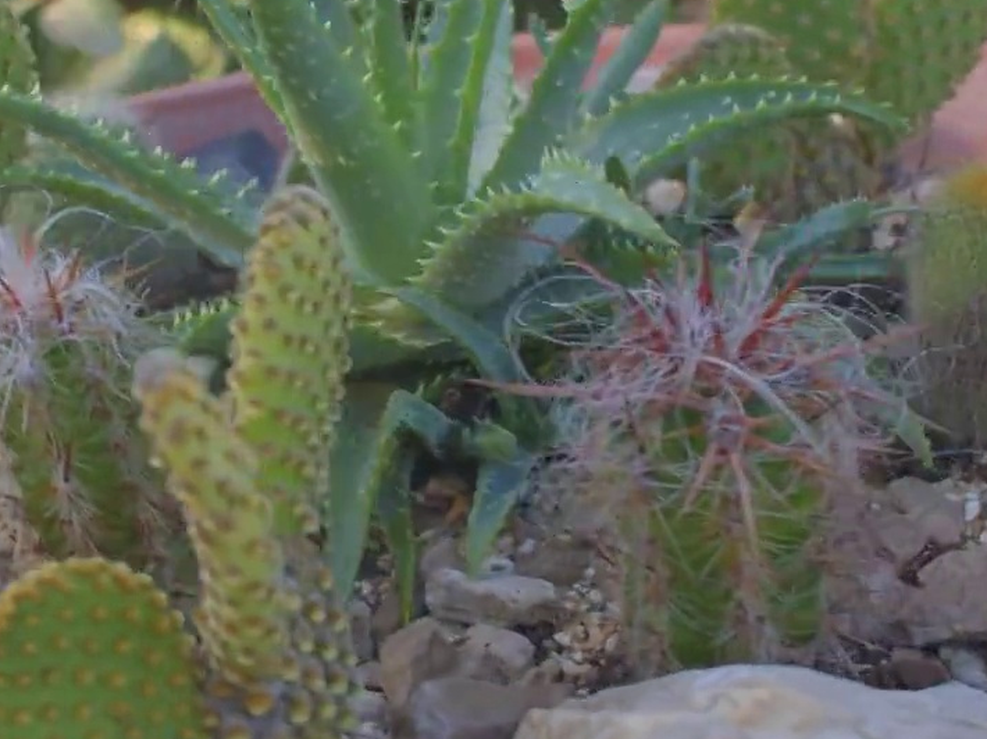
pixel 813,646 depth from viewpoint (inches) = 24.8
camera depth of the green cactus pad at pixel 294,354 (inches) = 21.9
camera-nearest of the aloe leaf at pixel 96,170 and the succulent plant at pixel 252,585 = succulent plant
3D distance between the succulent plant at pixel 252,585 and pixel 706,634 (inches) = 4.5
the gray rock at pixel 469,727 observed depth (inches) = 24.2
